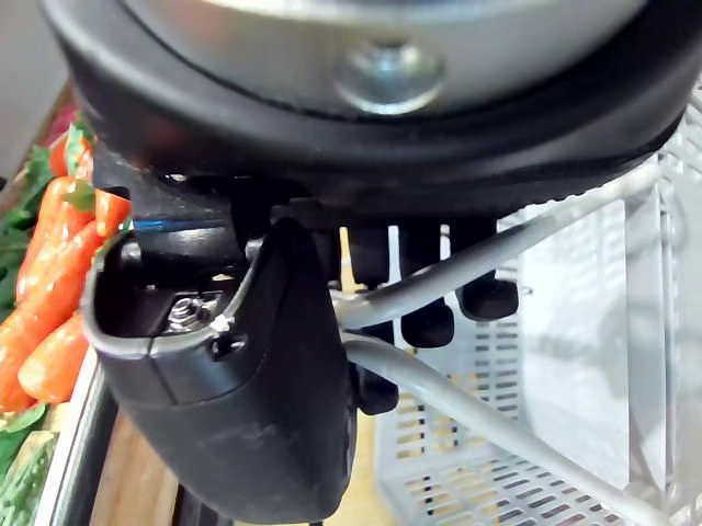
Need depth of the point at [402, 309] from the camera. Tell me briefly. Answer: Seen from the camera, the point at [402, 309] lies at a depth of 10.5 cm.
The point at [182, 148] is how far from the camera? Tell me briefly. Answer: The z-distance from the camera to the point at [182, 148] is 4.9 cm.
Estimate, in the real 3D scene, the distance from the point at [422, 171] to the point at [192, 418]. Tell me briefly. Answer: The point at [192, 418] lies at a distance from the point at [422, 171] of about 5.2 cm.
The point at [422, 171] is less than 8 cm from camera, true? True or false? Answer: true
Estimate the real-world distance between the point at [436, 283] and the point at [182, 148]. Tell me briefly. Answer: Straight-line distance, the point at [436, 283] to the point at [182, 148]: 8.1 cm.
